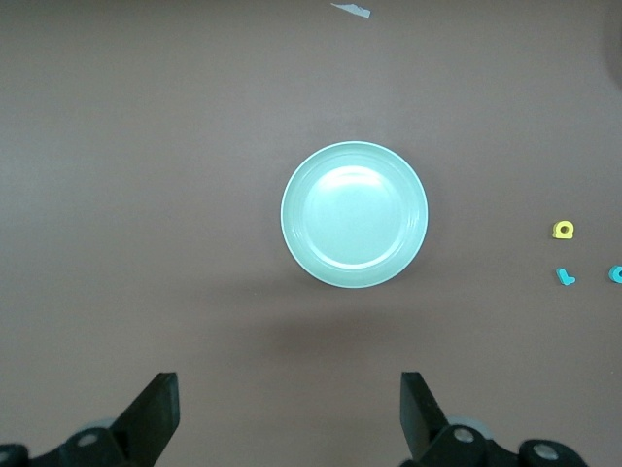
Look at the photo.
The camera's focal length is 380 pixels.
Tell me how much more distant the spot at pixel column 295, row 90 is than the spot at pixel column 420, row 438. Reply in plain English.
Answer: The gap is 395 mm.
